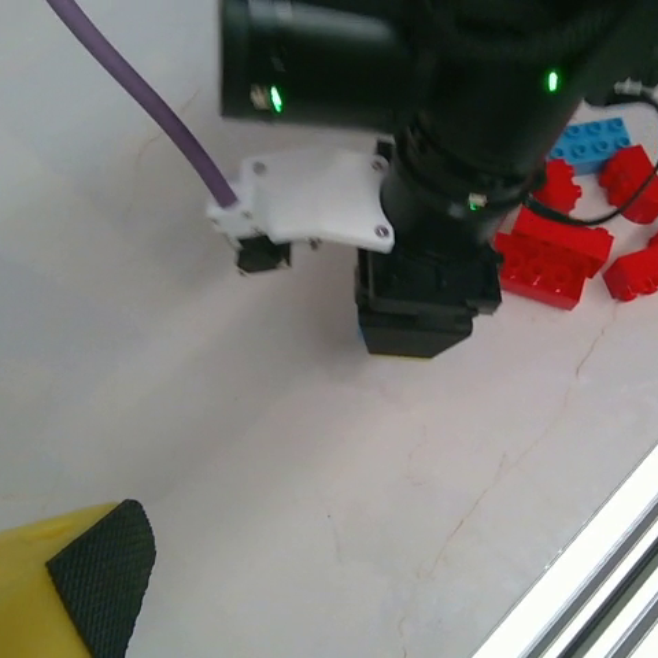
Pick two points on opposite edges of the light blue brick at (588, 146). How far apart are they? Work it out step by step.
True size: about 3.5 cm
Edge pixels: (585, 124), (593, 173)
Size in pixels = sqrt((593 - 585)^2 + (173 - 124)^2) = 50 px
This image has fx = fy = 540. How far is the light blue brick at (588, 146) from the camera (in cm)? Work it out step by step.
Depth = focal length * true size / size in pixels = 540 * 3.5 / 50 = 37.8 cm
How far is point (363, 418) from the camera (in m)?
0.347
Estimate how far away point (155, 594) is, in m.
0.320
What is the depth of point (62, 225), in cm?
39.1
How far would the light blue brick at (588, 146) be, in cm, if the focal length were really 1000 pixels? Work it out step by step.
Depth = focal length * true size / size in pixels = 1000 * 3.5 / 50 = 70.0 cm
